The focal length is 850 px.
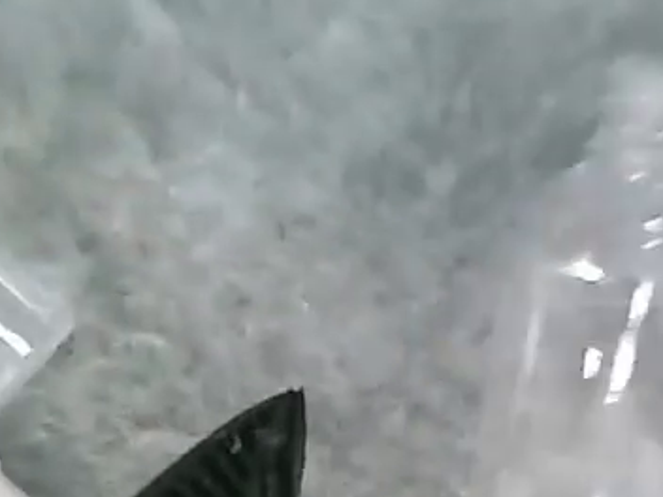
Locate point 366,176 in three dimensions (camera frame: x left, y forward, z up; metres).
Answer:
(-0.006, 0.152, 0.013)

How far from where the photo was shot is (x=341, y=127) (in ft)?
0.491

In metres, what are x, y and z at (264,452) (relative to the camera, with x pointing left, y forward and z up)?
(0.009, 0.117, -0.028)

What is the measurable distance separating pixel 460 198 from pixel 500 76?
23 millimetres

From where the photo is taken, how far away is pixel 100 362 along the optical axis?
0.563 feet

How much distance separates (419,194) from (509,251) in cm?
2.0

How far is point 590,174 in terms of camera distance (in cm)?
14.8

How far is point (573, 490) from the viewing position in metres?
0.174

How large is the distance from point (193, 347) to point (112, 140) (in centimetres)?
4.2

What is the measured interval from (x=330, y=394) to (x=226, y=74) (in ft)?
0.214

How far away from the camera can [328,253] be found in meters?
0.159

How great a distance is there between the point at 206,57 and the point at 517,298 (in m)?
0.071

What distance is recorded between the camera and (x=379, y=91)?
14.7 centimetres

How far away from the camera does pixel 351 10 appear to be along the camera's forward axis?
0.142m

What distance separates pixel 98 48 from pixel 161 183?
0.97 inches

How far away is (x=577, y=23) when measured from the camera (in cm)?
14.0

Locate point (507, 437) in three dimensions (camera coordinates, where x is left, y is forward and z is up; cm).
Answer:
(-3.6, 17.0, -3.9)

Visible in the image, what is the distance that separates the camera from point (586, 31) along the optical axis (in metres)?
0.140
